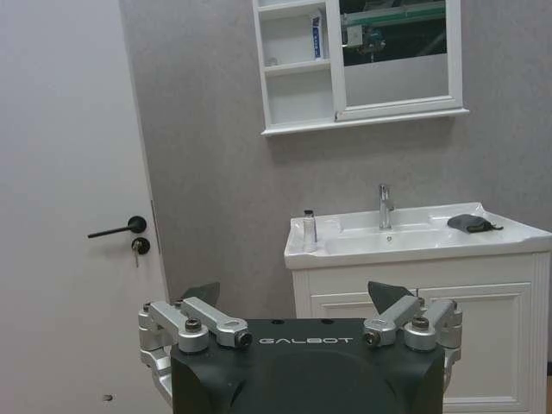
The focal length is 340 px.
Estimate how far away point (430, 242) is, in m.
1.334
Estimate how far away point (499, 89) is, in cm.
134.9
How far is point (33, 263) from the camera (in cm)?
101.2
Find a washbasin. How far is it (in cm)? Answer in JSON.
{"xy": [414, 241], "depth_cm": 135.9}
